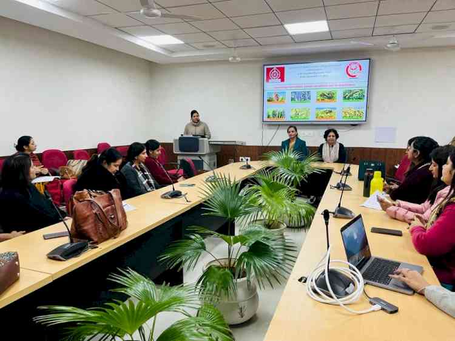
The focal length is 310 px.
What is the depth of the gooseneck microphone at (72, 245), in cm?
161.1
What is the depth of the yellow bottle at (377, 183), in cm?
293.4
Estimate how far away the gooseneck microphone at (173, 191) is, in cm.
290.6
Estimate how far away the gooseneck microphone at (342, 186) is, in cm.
226.6
